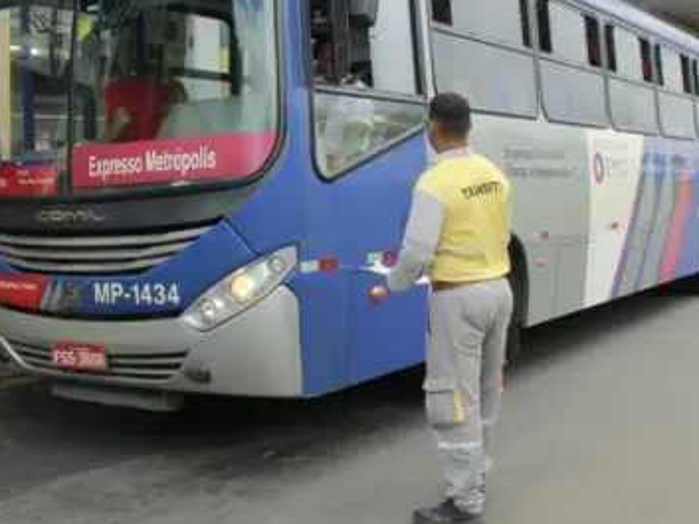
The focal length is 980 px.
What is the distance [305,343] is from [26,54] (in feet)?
8.02

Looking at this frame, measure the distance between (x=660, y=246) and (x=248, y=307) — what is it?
6.43m

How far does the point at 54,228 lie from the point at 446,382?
236 centimetres

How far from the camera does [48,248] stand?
5.33 metres

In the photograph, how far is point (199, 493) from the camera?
16.1ft

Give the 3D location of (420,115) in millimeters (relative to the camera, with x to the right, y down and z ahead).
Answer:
(427, -879, 5831)

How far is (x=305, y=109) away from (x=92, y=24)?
1.36 m

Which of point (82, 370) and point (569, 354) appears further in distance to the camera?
point (569, 354)

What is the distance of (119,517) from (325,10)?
2689 mm

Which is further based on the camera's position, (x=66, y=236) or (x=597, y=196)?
(x=597, y=196)

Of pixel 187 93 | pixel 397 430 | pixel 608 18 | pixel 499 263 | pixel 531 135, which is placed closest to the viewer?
pixel 499 263

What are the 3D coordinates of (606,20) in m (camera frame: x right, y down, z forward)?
(2.32, -2.18, 8.70)

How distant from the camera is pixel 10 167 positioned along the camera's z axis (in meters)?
5.53

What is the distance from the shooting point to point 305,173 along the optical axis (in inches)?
192

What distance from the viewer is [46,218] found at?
528 centimetres

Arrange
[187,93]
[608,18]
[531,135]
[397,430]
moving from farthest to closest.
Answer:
1. [608,18]
2. [531,135]
3. [397,430]
4. [187,93]

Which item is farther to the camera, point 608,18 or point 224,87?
point 608,18

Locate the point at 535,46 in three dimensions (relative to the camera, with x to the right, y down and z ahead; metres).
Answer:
(1.41, -1.64, 7.36)

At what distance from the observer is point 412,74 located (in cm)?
583

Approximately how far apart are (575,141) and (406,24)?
2.58 m

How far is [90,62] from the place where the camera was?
5302mm

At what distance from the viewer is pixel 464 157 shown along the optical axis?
4214mm

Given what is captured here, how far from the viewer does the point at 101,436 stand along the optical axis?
601 centimetres
